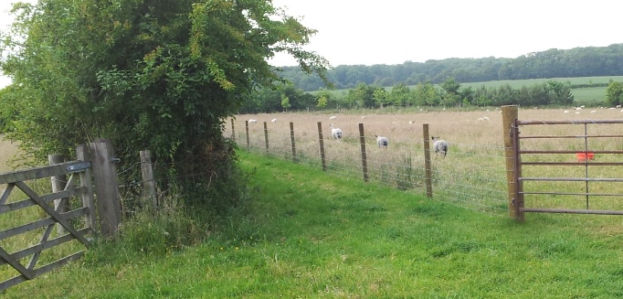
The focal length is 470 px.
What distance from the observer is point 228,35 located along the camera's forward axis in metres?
7.11

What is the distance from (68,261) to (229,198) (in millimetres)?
2692

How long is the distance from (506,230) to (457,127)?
1570 cm

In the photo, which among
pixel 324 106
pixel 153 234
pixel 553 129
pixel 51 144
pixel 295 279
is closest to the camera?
pixel 295 279

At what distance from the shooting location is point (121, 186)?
22.9 ft

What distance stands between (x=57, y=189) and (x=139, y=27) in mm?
2620

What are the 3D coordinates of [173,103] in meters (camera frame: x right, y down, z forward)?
(-2.03, -0.67, 6.94)

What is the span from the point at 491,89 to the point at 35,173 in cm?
7386

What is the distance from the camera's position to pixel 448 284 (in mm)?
4659

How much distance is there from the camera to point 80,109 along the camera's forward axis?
7.14 m

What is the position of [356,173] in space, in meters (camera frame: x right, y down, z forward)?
(1.11, 0.58, 11.63)

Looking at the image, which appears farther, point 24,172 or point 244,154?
point 244,154

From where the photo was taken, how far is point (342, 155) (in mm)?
13110

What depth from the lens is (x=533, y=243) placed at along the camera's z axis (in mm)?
5789

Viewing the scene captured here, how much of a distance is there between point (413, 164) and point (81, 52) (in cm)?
715

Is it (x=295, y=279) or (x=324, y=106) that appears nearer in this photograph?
(x=295, y=279)

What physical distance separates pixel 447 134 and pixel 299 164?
7.43 meters

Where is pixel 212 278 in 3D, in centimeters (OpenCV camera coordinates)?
(-107, 139, 516)

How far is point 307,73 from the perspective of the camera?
933cm

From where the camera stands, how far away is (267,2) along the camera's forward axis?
8.29 metres

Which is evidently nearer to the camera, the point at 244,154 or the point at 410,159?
the point at 410,159

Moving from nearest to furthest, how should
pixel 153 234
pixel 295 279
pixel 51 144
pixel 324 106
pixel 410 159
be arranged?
pixel 295 279 → pixel 153 234 → pixel 51 144 → pixel 410 159 → pixel 324 106

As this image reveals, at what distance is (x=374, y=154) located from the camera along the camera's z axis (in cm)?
1177
